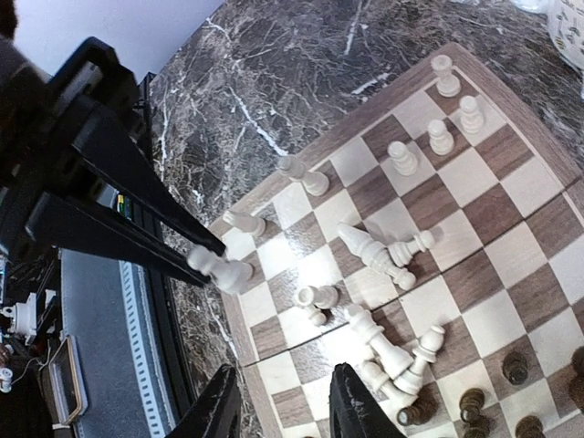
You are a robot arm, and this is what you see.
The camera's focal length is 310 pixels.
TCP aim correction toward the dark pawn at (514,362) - 120 mm right / 32 mm down
